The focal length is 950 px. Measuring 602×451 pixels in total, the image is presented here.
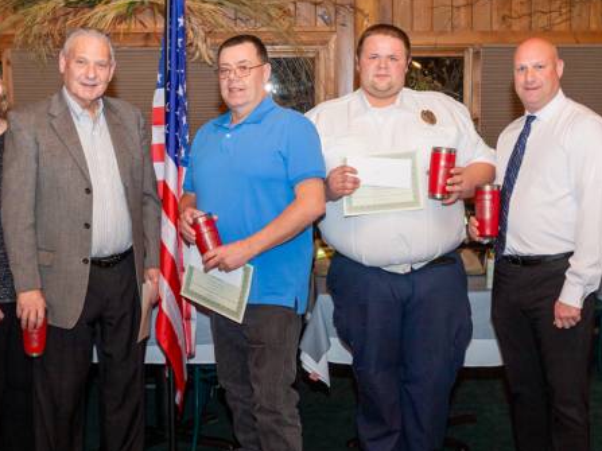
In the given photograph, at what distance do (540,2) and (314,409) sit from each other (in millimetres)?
3686

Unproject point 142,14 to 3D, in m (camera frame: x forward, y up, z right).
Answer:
(6.98, 1.54, -1.16)

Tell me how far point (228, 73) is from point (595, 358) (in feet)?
12.5

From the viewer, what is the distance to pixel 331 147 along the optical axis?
10.9 ft

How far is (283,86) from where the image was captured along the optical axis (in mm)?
7128

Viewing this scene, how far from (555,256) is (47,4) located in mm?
3338

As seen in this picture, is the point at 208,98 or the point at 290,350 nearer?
the point at 290,350

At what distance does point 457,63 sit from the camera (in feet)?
23.5

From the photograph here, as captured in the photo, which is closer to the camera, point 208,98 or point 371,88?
point 371,88

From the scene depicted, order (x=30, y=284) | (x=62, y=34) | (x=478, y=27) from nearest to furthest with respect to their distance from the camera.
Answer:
(x=30, y=284) < (x=62, y=34) < (x=478, y=27)

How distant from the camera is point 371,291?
3285 mm

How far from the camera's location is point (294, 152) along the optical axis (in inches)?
119

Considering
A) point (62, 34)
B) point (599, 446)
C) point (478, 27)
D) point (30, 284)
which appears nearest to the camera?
point (30, 284)

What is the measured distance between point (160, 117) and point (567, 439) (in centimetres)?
177

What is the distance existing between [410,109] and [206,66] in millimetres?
3964

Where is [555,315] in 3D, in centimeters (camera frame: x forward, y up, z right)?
(309, -30, 84)

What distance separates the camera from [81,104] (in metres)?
3.19

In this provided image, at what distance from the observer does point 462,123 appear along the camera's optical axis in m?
3.40

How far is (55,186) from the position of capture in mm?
3121

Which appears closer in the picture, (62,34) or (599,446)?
(599,446)

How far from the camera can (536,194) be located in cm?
313

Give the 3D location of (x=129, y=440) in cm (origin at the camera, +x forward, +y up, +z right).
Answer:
(339, -78, -62)

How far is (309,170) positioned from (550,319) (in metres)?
0.95
